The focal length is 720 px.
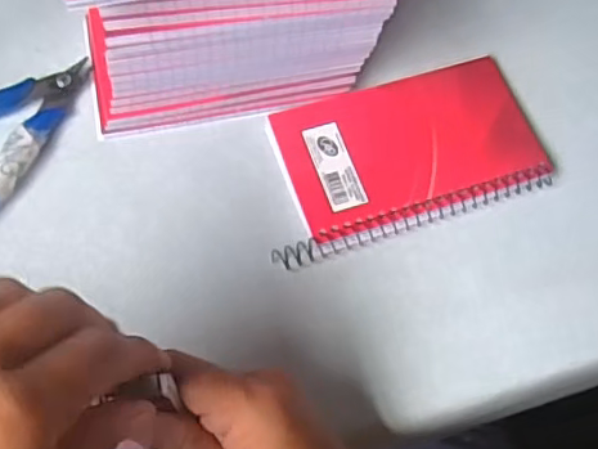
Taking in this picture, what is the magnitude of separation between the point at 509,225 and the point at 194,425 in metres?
0.192

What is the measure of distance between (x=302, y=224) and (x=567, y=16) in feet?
0.681

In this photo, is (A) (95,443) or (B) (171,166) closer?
(A) (95,443)

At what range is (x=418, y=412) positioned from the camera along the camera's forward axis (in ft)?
1.079

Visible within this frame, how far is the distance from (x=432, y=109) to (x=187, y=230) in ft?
0.476

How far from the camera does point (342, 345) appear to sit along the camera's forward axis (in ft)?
1.103

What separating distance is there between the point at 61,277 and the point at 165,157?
0.082m

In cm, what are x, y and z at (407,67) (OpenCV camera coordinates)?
(6.0, -8.7, 39.9)

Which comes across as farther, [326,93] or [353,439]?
[326,93]

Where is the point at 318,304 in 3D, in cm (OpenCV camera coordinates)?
(0.9, 3.8, 34.4)

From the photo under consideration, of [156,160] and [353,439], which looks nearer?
[353,439]

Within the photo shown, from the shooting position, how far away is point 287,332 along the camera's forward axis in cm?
33.7

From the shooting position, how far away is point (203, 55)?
34.6 cm

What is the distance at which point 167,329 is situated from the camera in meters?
0.336

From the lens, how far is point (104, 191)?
37.1 centimetres

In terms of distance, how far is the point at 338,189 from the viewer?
0.366 meters

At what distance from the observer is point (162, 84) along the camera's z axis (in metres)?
0.358

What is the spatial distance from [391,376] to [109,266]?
14.5 centimetres

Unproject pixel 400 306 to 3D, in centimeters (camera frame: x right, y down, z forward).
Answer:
(4.9, 4.0, 34.6)

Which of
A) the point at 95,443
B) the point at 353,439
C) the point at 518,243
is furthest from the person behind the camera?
the point at 518,243

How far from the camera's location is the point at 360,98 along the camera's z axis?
0.388 m

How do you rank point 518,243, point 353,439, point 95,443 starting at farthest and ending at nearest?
point 518,243 > point 353,439 > point 95,443

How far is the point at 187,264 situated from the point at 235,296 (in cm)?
3.0
